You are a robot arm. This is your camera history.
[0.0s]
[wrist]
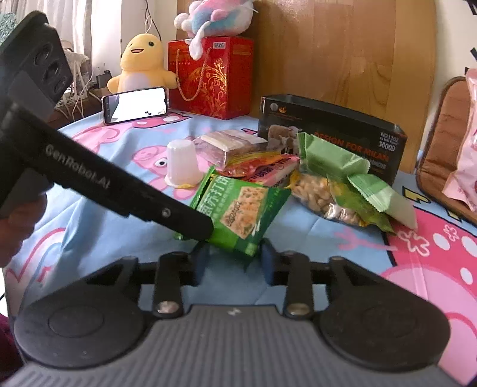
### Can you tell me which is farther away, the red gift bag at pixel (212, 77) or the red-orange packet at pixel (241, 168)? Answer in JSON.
{"value": "red gift bag"}

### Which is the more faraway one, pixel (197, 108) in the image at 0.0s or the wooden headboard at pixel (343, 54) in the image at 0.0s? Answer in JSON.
{"value": "pixel (197, 108) in the image at 0.0s"}

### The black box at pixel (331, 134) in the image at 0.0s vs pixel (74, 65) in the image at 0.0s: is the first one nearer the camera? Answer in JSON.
{"value": true}

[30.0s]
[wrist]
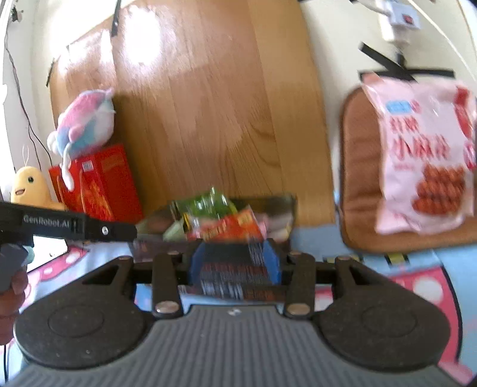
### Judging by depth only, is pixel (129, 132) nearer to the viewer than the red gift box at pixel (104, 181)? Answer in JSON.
{"value": false}

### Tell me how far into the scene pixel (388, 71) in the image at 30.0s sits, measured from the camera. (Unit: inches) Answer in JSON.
{"value_in": 10.4}

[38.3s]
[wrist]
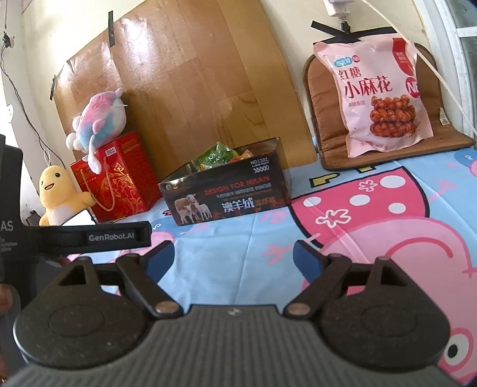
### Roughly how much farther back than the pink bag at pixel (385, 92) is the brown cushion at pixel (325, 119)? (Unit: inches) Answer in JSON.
{"value_in": 5.6}

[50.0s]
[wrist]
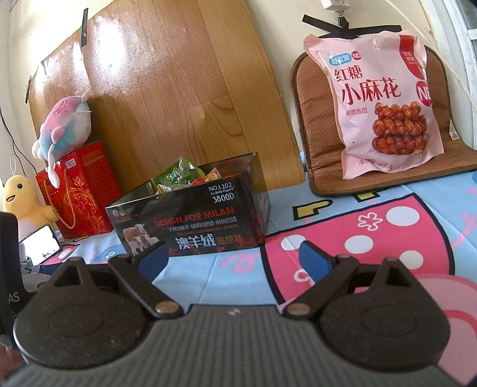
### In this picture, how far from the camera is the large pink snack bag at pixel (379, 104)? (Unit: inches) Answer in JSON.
{"value_in": 9.8}

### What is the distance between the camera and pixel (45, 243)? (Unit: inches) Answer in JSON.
{"value_in": 14.8}

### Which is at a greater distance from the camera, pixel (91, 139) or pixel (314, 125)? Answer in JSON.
{"value": "pixel (91, 139)"}

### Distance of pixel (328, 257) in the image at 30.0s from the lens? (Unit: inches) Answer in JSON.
{"value_in": 10.7}

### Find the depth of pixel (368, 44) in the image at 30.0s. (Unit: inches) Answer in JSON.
{"value_in": 10.4}

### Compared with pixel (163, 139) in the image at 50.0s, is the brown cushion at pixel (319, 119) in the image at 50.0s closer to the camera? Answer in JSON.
{"value": true}

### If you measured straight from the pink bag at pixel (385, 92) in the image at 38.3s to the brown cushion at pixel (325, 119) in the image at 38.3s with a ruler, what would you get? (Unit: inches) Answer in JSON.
{"value_in": 6.3}

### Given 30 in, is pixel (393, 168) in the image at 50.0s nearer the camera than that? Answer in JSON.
{"value": true}

